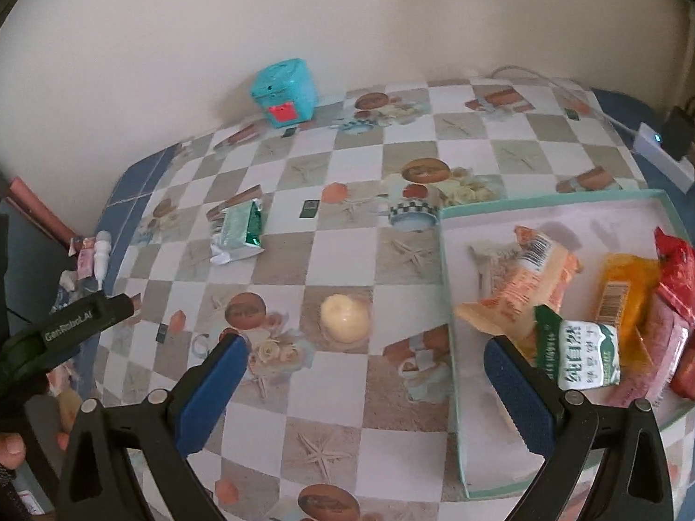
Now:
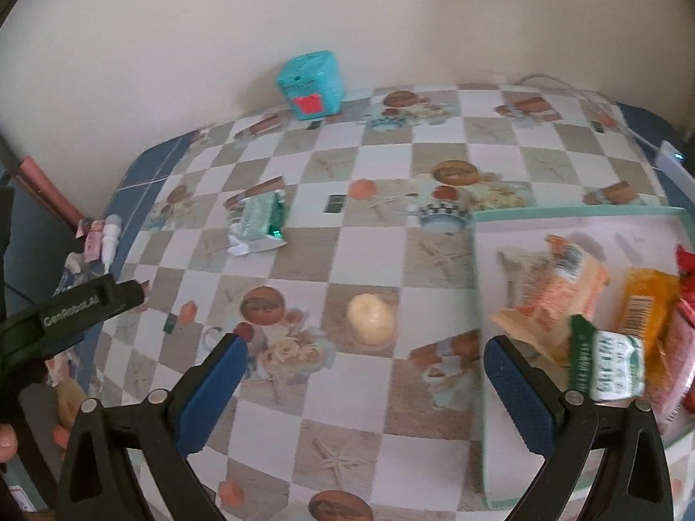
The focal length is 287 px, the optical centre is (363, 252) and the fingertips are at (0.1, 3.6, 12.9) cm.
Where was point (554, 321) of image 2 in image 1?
[518, 312]
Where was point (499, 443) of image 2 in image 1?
[477, 435]
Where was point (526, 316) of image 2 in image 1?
[490, 308]
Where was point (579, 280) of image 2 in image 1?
[544, 270]
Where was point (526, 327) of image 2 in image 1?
[492, 320]
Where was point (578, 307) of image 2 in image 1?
[545, 297]
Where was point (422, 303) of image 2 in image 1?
[394, 301]
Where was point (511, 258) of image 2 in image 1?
[481, 252]
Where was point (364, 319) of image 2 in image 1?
[337, 319]
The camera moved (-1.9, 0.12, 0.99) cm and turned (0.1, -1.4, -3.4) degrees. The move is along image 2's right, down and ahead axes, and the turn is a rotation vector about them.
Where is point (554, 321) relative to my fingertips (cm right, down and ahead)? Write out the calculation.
Match in image 1: (518, 312)
Lens distortion: too large to triangulate
Estimated depth ≈ 14.1 cm
Right of the camera ≈ 11.5 cm
Down from the camera ≈ 4.2 cm
Offset = (right, down, depth) − fingertips = (11.5, 4.2, 14.1) − (0.1, 3.6, 12.9) = (11.4, 0.6, 1.2) cm
Between the fingers? no
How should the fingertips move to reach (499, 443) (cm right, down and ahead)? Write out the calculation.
Match in image 1: (477, 435)
Lens distortion: too large to triangulate
Estimated depth ≈ 15.8 cm
Right of the camera ≈ 10.0 cm
Down from the camera ≈ 14.0 cm
Offset = (right, down, depth) − fingertips = (10.0, 14.0, 15.8) − (0.1, 3.6, 12.9) = (9.9, 10.4, 2.9) cm
Between the fingers? no
